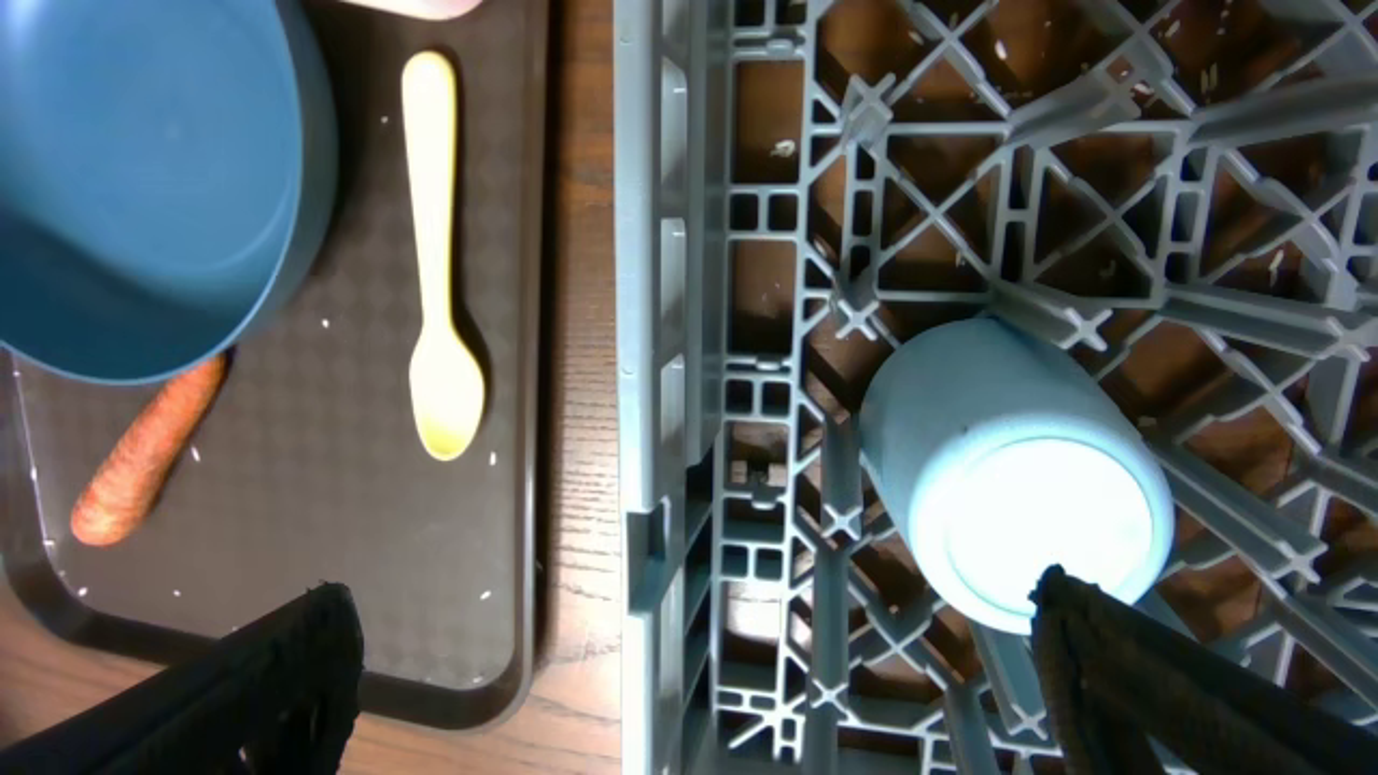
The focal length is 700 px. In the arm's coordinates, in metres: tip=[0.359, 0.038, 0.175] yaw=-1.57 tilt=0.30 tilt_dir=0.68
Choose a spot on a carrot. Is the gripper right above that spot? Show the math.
Carrot: at (117, 498)
Where the gripper would land: (771, 389)
Offset right in the image ≈ -0.303 m
Offset up in the image ≈ -0.066 m
Image right, in the arm's axes = (cos(yaw), sin(yaw)) = (cos(-1.57), sin(-1.57)) = (0.001, -1.000)
Image up, in the arm's axes = (-sin(yaw), cos(yaw)) = (1.000, 0.001)
Move = offset right × image right + offset up × image up = -0.303 × (0.001, -1.000) + (-0.066) × (1.000, 0.001) = (-0.066, 0.303) m
Goal = tip + move = (0.359, 0.038) + (-0.066, 0.303) = (0.293, 0.341) m
Distance to move = √((-0.066)² + 0.303²) = 0.310 m
Lined up (within 0.02 m)? 0.310 ≥ 0.02, so no
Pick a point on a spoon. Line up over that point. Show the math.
Spoon: at (446, 377)
Where the gripper would land: (771, 389)
Offset right in the image ≈ -0.135 m
Offset up in the image ≈ -0.003 m
Image right, in the arm's axes = (cos(yaw), sin(yaw)) = (cos(-1.57), sin(-1.57)) = (0.001, -1.000)
Image up, in the arm's axes = (-sin(yaw), cos(yaw)) = (1.000, 0.001)
Move = offset right × image right + offset up × image up = -0.135 × (0.001, -1.000) + (-0.003) × (1.000, 0.001) = (-0.003, 0.135) m
Goal = tip + move = (0.359, 0.038) + (-0.003, 0.135) = (0.356, 0.173) m
Distance to move = √((-0.003)² + 0.135²) = 0.135 m
Lined up already (within 0.02 m)? 0.135 ≥ 0.02, so no
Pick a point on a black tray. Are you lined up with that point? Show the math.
Black tray: at (308, 496)
Where the gripper would land: (771, 389)
Offset right in the image ≈ -0.215 m
Offset up in the image ≈ -0.065 m
Image right, in the arm's axes = (cos(yaw), sin(yaw)) = (cos(-1.57), sin(-1.57)) = (0.001, -1.000)
Image up, in the arm's axes = (-sin(yaw), cos(yaw)) = (1.000, 0.001)
Move = offset right × image right + offset up × image up = -0.215 × (0.001, -1.000) + (-0.065) × (1.000, 0.001) = (-0.065, 0.215) m
Goal = tip + move = (0.359, 0.038) + (-0.065, 0.215) = (0.294, 0.253) m
Distance to move = √((-0.065)² + 0.215²) = 0.225 m
Lined up (within 0.02 m)? 0.225 ≥ 0.02, so no
